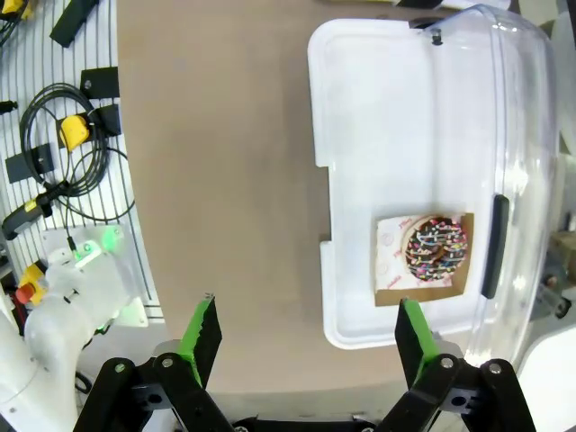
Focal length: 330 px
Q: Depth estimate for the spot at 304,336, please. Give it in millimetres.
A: Approximately 452 mm
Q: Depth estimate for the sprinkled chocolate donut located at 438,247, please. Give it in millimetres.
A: Approximately 382 mm
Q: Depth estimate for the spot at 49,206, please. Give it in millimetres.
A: Approximately 512 mm
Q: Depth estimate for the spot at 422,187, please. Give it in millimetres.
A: Approximately 380 mm
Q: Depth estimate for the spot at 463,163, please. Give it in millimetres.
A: Approximately 365 mm
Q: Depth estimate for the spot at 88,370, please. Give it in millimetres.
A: Approximately 1505 mm
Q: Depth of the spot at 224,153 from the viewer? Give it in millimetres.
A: Approximately 381 mm
